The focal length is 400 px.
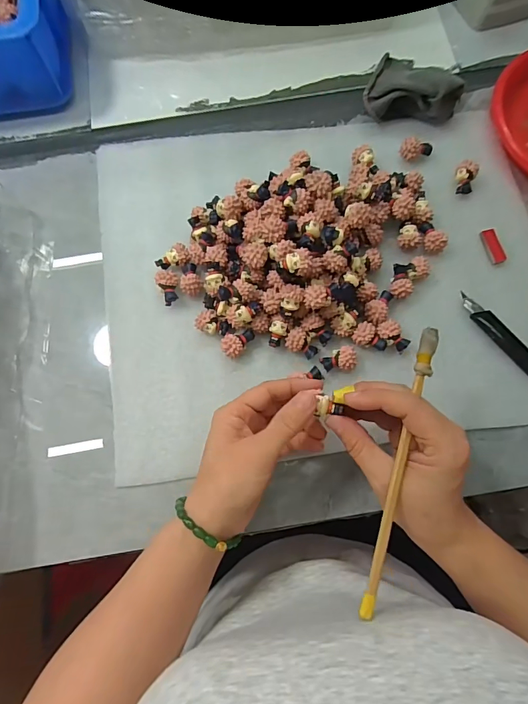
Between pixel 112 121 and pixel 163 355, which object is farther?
pixel 112 121

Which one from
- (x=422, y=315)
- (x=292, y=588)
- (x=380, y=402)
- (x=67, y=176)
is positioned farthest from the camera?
(x=67, y=176)

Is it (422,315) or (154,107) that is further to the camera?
(154,107)

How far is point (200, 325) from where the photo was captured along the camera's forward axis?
1.137ft

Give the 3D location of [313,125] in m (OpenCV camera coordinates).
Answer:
(0.052, -0.237, 0.422)

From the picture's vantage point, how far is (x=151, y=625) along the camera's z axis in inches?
9.92

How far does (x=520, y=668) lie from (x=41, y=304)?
432 millimetres

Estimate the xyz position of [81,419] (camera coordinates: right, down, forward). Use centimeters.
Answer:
(-15.7, 5.8, 34.6)

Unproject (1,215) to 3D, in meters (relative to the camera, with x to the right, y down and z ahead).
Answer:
(-0.257, -0.133, 0.393)

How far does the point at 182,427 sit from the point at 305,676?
19.2 centimetres

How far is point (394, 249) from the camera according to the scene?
1.243 feet

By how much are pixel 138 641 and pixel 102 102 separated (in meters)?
0.497

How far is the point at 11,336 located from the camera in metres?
0.370

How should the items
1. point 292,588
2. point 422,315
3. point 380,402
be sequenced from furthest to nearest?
point 422,315
point 292,588
point 380,402

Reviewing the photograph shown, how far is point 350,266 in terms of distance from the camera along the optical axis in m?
0.341

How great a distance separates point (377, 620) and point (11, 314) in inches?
15.12

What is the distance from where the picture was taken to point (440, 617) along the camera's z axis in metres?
0.229

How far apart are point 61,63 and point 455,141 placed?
427 millimetres

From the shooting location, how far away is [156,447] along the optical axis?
33.7 cm

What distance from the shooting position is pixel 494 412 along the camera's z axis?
335 millimetres

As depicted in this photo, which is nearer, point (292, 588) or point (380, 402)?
point (380, 402)

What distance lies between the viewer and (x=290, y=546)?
417 mm

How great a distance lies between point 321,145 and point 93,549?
16.90 inches
